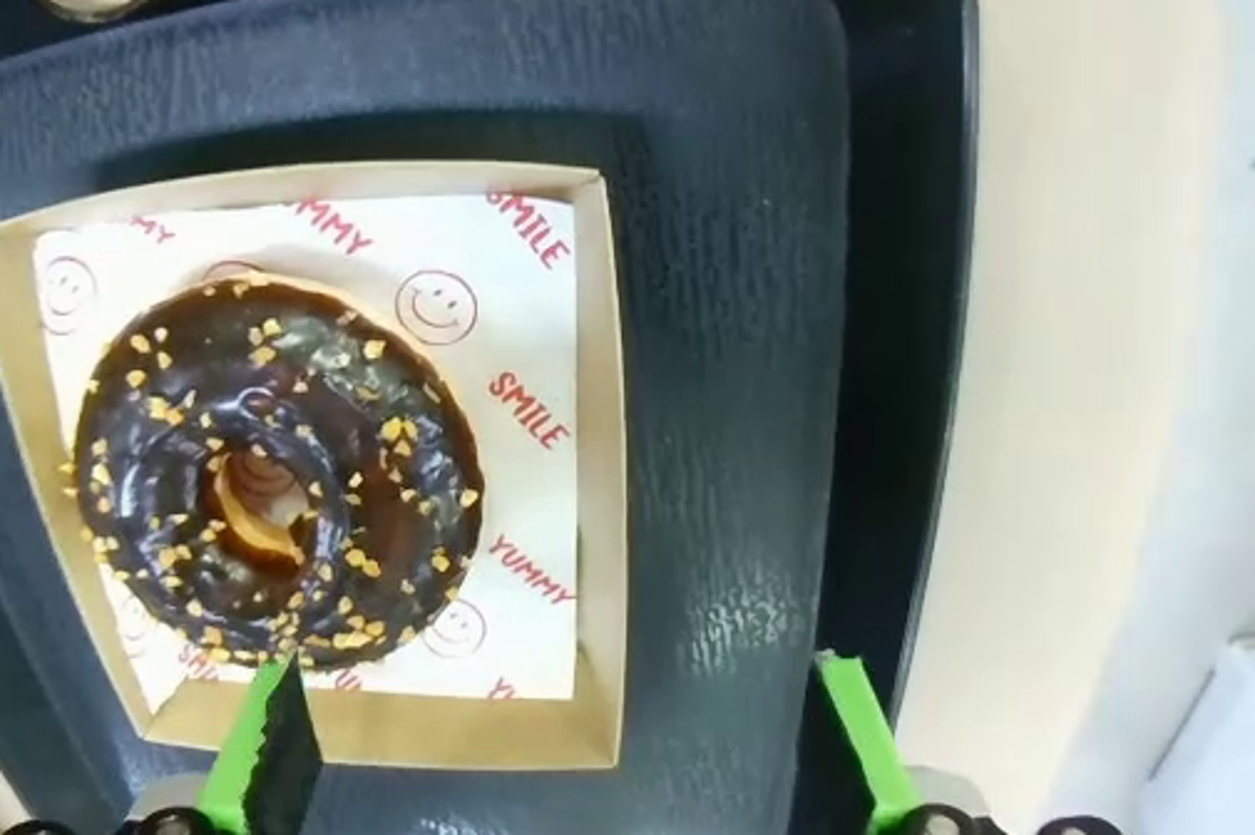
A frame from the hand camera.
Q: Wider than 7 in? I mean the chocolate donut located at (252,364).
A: no
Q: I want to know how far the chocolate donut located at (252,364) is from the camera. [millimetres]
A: 166 mm
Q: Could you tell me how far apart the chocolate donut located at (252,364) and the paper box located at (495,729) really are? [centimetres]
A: 11.3 cm
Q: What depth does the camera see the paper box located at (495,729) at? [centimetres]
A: 22.2 cm
